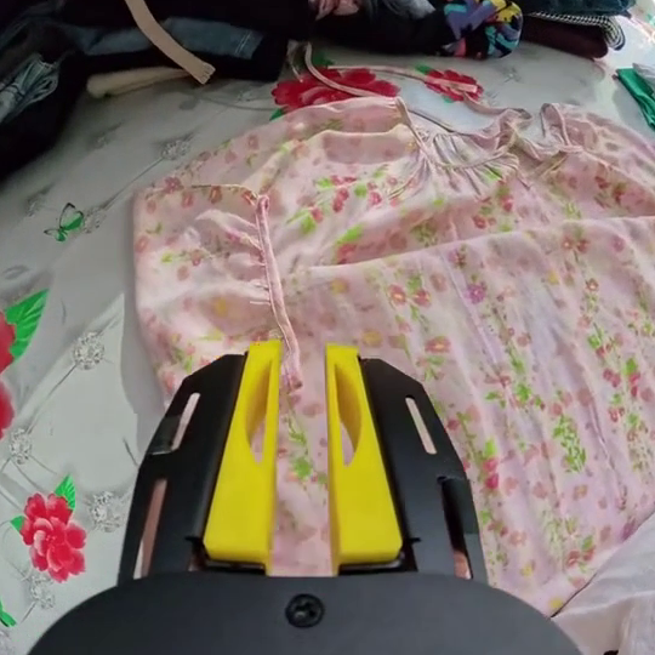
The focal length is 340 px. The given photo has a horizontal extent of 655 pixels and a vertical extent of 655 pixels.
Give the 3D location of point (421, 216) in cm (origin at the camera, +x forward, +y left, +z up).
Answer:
(25.6, -7.4, 8.8)

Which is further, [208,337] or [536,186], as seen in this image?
[536,186]

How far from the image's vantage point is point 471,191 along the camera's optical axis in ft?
0.857

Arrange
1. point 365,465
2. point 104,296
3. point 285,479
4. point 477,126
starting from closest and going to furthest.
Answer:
point 365,465
point 285,479
point 104,296
point 477,126

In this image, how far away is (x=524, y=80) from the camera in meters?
0.365

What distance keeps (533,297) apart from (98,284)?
0.365 meters

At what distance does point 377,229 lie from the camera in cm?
25.1

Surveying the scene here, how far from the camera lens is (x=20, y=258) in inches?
10.36

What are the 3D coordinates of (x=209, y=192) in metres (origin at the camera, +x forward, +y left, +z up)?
(0.281, 0.104, 0.122)

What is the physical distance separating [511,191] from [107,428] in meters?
0.407

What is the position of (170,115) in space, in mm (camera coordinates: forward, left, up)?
(325, 177, 246)

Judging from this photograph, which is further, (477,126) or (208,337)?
(477,126)

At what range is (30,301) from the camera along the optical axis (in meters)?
0.248

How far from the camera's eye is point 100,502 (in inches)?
7.79

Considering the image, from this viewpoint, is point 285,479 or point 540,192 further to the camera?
point 540,192

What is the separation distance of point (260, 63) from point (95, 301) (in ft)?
1.023

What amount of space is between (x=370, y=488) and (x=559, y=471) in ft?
0.742

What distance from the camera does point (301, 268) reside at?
25.6cm

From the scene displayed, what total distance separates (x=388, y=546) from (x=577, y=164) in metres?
0.387

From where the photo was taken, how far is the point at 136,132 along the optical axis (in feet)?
1.041

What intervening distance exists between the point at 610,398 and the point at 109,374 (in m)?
0.410

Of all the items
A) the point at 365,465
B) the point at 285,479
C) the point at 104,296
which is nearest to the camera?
the point at 365,465

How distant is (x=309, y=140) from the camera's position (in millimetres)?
301
